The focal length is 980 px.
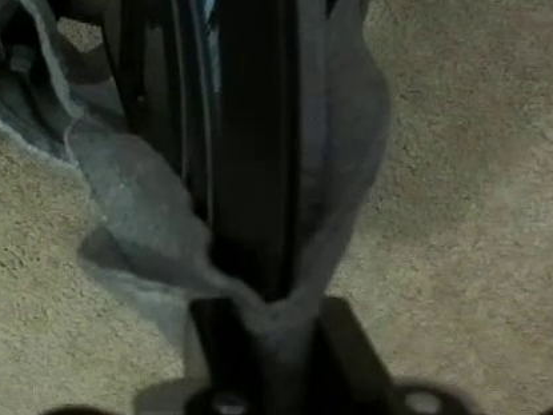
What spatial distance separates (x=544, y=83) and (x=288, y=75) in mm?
989

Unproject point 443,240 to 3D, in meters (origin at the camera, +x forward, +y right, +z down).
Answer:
(1.174, 0.186, 0.040)

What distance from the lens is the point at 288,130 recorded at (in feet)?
0.511

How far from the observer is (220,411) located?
12.6 centimetres

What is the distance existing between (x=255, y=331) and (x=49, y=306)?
1.060m

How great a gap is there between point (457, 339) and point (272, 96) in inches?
43.60

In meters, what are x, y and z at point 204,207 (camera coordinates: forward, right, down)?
(0.175, -0.013, 0.000)

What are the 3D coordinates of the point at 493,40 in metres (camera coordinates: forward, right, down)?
(1.078, 0.217, -0.169)

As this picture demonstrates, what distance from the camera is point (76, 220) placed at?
112.8cm

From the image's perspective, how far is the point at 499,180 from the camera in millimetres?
1144

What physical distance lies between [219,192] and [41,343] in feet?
3.555

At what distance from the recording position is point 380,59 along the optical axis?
1083 mm

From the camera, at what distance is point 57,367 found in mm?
1215

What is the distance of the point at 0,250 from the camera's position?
114.3cm

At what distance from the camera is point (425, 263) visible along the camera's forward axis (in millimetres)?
1185

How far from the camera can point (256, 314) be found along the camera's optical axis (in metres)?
0.161
